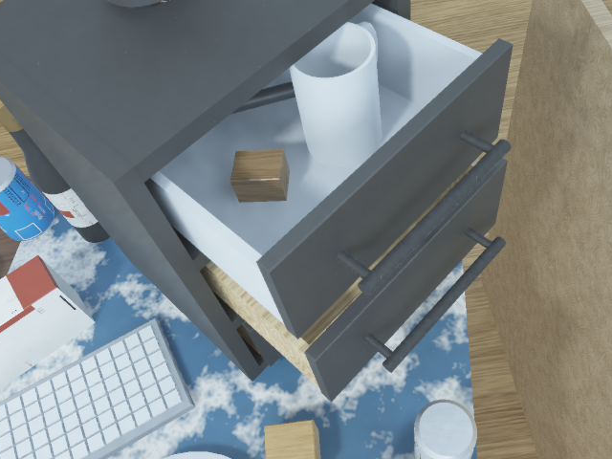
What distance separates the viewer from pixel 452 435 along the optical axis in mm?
486

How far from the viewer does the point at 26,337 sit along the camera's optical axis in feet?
2.30

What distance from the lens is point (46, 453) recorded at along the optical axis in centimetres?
65.8

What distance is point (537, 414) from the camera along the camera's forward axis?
1111 millimetres

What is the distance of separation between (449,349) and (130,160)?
0.44 meters

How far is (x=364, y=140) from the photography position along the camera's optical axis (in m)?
0.48

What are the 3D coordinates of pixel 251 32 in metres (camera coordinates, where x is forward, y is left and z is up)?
(0.438, 0.041, 0.149)

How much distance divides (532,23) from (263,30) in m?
0.51

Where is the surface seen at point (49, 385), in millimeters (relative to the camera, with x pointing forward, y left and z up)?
(704, 309, -188)

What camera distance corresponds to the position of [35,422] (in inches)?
26.80

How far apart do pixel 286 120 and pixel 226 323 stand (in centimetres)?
20.6

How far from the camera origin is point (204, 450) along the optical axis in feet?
2.12

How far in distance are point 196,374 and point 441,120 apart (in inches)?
17.83

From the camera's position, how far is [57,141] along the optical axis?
0.44 m

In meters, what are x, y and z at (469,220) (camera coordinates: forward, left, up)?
(0.519, -0.147, 0.008)

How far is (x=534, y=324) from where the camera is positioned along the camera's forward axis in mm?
1031

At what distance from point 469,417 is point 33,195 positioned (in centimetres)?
65.7
